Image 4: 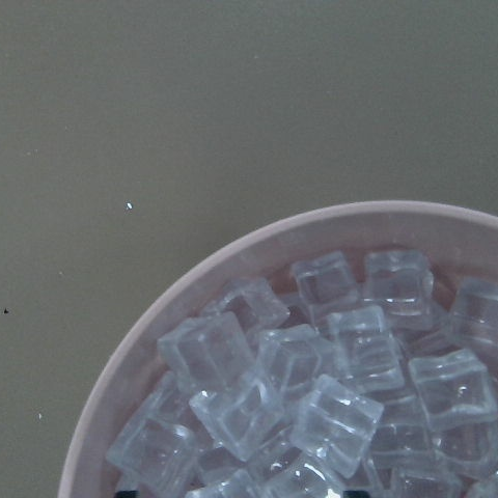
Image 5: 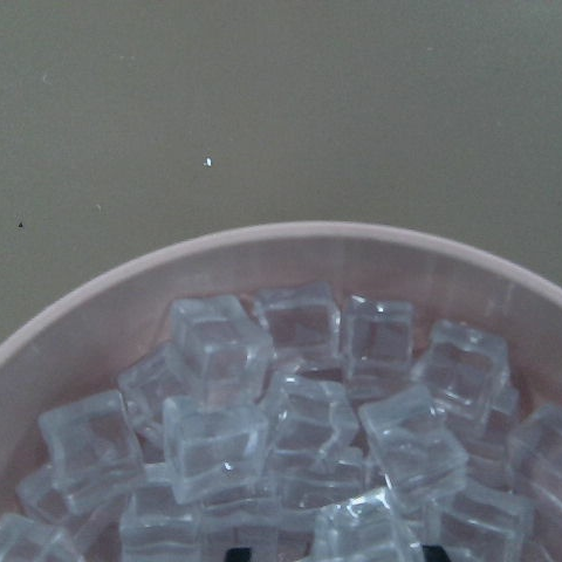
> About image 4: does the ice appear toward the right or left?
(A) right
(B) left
A
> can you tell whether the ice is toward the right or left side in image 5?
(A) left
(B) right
A
